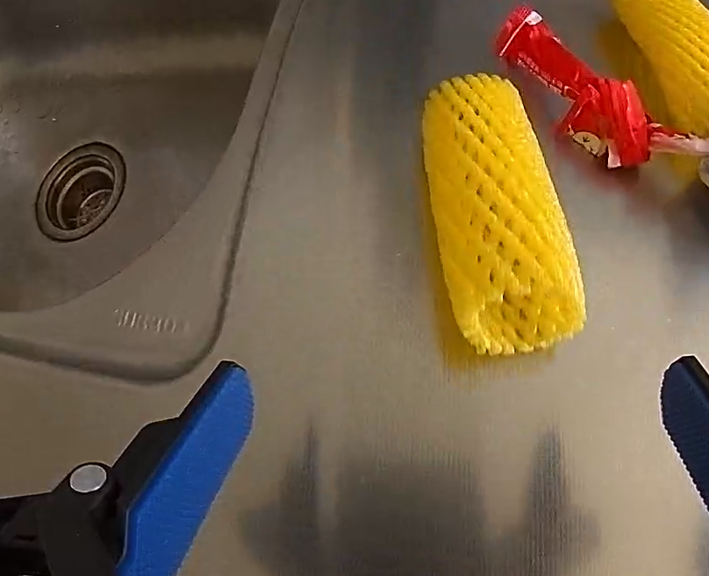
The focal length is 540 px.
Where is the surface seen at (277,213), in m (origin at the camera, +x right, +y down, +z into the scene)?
(-0.028, -0.026, 0.194)

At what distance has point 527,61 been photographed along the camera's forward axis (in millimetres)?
198

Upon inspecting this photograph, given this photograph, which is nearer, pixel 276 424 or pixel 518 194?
pixel 518 194

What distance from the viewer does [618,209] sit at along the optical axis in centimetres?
18.0

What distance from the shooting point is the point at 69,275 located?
0.458m

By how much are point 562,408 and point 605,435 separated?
1.7 centimetres

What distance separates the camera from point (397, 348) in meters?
0.171

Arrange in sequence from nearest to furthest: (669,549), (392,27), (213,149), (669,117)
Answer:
(669,549) → (669,117) → (392,27) → (213,149)

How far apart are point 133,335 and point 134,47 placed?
0.449 metres

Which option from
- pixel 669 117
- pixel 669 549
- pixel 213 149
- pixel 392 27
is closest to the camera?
pixel 669 549

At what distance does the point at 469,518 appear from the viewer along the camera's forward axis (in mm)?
149

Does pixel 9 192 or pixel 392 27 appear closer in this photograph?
pixel 392 27

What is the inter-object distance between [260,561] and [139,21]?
52.3 centimetres

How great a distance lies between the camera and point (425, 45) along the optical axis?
219 millimetres

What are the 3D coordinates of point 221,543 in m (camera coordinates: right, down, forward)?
(-0.044, 0.080, 0.153)

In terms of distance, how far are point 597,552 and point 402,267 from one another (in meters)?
0.113

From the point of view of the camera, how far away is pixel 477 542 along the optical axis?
146 mm

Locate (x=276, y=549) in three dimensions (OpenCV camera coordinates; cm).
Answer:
(-2.7, 8.0, 15.1)

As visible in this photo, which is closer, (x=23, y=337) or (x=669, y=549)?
(x=669, y=549)

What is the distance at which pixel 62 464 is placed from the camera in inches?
6.55

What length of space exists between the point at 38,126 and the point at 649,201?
60.3cm

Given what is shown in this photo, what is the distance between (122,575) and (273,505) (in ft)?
0.310

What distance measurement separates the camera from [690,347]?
6.24 inches
